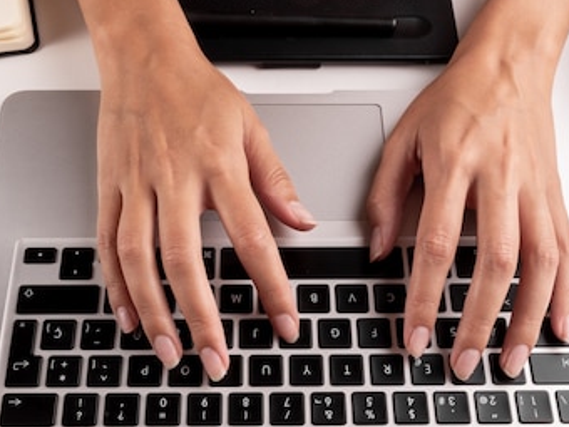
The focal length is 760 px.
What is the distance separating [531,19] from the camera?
61 cm

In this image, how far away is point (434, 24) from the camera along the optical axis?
635 mm

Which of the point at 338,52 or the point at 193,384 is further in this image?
the point at 338,52

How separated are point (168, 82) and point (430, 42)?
222 mm

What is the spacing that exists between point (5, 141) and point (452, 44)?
37 centimetres

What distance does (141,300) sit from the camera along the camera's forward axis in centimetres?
50

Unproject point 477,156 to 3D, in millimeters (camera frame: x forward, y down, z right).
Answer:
(551, -41, 138)

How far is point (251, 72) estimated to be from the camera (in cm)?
62

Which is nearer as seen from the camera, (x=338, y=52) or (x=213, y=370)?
(x=213, y=370)

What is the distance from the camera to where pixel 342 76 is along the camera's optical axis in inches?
24.7

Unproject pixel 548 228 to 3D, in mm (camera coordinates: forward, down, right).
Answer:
(541, 10, 183)

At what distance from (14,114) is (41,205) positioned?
0.29 ft

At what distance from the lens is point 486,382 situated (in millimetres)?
512

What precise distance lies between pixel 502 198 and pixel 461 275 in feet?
0.20

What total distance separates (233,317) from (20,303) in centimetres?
15

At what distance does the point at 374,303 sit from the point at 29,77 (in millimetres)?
339

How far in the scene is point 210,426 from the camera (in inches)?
19.3

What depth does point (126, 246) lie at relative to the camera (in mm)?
517

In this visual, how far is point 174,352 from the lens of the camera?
19.4 inches

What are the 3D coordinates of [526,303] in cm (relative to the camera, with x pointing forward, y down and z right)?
(52, 6, 16)

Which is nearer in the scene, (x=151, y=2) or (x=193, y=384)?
(x=193, y=384)
